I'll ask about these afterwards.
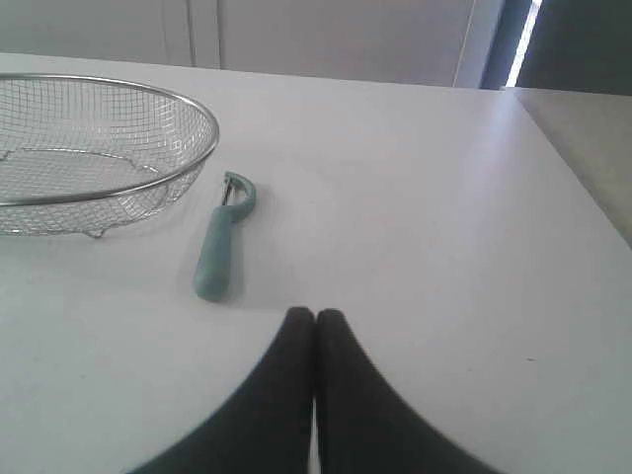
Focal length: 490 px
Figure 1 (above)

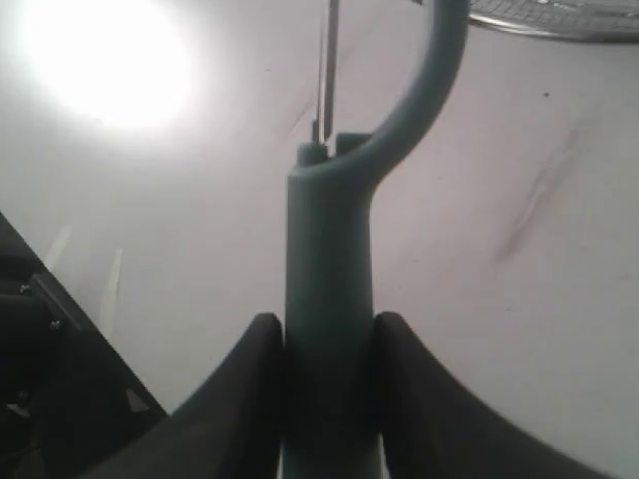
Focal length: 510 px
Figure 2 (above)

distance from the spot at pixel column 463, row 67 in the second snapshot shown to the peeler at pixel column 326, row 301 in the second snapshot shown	25.2 cm
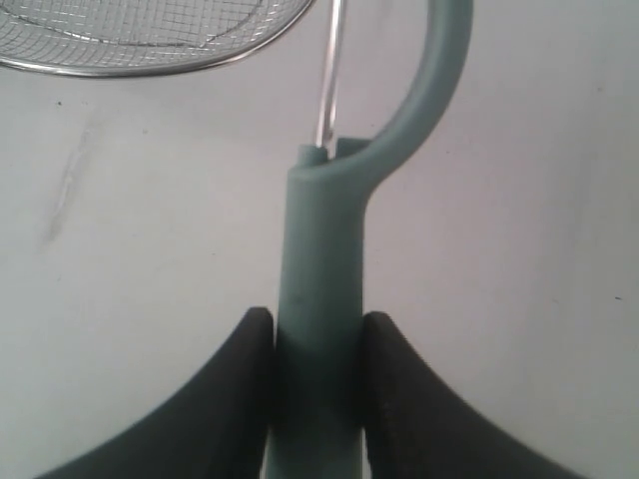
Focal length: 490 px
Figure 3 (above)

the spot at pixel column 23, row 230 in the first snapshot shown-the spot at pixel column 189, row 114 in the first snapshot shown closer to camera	the spot at pixel column 23, row 230 in the first snapshot shown
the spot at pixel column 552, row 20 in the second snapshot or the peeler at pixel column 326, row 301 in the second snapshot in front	the peeler at pixel column 326, row 301 in the second snapshot
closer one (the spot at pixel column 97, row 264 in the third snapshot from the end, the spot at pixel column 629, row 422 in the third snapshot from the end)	the spot at pixel column 629, row 422 in the third snapshot from the end
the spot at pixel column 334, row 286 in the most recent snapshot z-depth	10.8 cm
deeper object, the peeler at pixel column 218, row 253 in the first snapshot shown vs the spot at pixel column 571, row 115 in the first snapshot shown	the spot at pixel column 571, row 115 in the first snapshot shown
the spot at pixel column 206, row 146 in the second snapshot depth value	42.6 cm
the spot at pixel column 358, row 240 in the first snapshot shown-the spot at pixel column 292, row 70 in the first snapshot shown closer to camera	the spot at pixel column 358, row 240 in the first snapshot shown
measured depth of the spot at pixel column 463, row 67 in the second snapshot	30.7 cm
